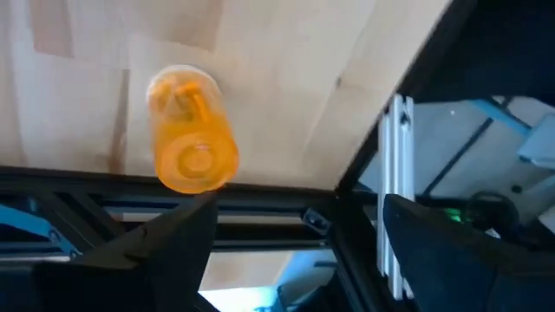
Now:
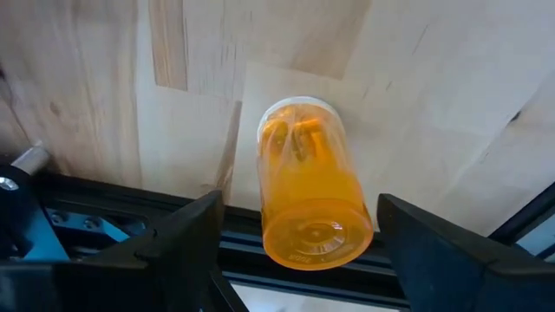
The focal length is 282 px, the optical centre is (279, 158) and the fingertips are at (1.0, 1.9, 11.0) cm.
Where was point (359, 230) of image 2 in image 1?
[228, 150]
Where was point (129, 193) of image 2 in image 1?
[10, 172]
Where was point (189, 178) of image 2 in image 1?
[80, 150]
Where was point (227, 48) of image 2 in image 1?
[110, 20]
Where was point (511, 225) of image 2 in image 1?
[353, 165]
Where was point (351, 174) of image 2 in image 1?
[222, 117]
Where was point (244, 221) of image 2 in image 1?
[142, 186]
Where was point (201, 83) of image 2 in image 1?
[87, 51]
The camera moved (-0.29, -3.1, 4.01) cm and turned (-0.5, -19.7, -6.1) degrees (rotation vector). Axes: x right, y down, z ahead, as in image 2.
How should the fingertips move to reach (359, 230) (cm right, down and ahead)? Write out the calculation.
Same point in image 1: (228, 150)
Lens distortion: small
Corrected for the turn = (228, 150) rotated by (0.5, 19.7, 6.1) degrees = (327, 147)
Parallax in y = 147 - 230 = -83 px
Pixels from centre = 147 - 158 = -11 px
Depth = (focal length * move down - pixels from centre * move ahead) / parallax = (282 * (-3.1) - (-11) * 4.01) / (-83) = (-874.2 - (-44.11)) / (-83) = -830.09 / (-83) = 10.0 cm
Right of the camera = (x - centre x) * depth / focal length = (359 - 279) * 10.0 / 282 = 2.8 cm
Down from the camera = (y - centre y) * depth / focal length = (230 - 158) * 10.0 / 282 = 2.6 cm
From the fingertips = (right, down, depth) - fingertips = (2.8, 2.6, 10.0) - (1.0, 1.9, 11.0) = (1.8, 0.7, -1.0) cm
Between the fingers? yes
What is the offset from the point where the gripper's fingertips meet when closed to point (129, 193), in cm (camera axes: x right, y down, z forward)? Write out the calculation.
Same point in image 1: (10, 172)
Lens distortion: small
Corrected for the turn = (10, 172) rotated by (0.5, 19.7, 6.1) degrees = (154, 149)
Parallax in y = 149 - 193 = -44 px
Pixels from centre = 149 - 158 = -9 px
Depth = (focal length * move down - pixels from centre * move ahead) / parallax = (282 * (-3.1) - (-9) * 4.01) / (-44) = (-874.2 - (-36.09)) / (-44) = -838.11 / (-44) = 19.0 cm
Right of the camera = (x - centre x) * depth / focal length = (129 - 279) * 19.0 / 282 = -10.1 cm
Down from the camera = (y - centre y) * depth / focal length = (193 - 158) * 19.0 / 282 = 2.4 cm
From the fingertips = (right, down, depth) - fingertips = (-10.1, 2.4, 19.0) - (1.0, 1.9, 11.0) = (-11.1, 0.5, 8.0) cm
Between the fingers? no
